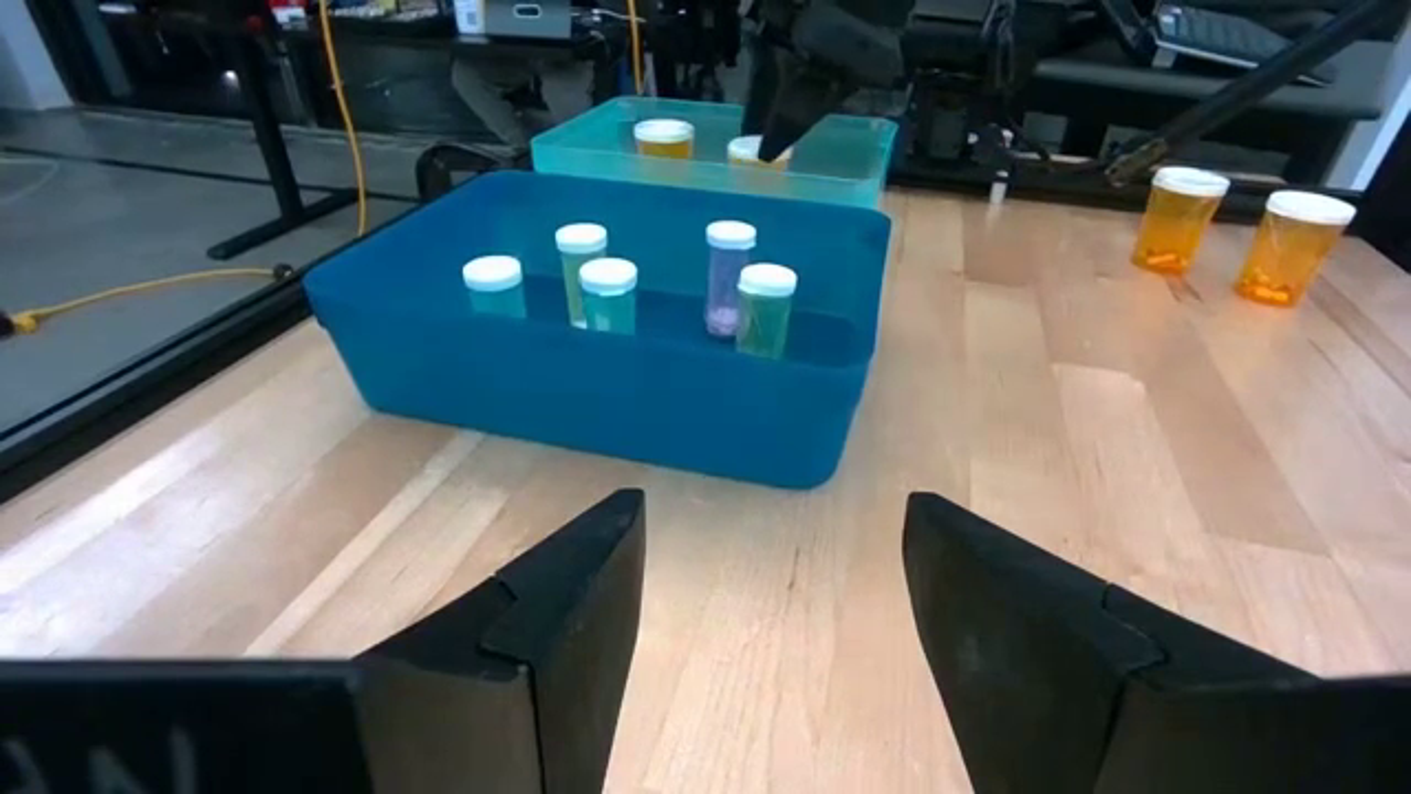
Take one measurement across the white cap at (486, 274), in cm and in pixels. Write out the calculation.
True size ≈ 2.7 cm
Edge pixels: (464, 274), (521, 274)
Apparent size = 521 - 464 = 57 px
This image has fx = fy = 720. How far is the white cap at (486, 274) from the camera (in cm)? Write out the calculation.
Distance from the camera = focal length * true size / apparent size = 720 * 2.7 / 57 = 34.1 cm
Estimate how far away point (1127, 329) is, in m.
0.450
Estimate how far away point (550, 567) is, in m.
0.079
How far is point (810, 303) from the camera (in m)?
0.449
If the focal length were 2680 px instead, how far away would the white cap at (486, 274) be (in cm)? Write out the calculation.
Distance from the camera = focal length * true size / apparent size = 2680 * 2.7 / 57 = 126.9 cm
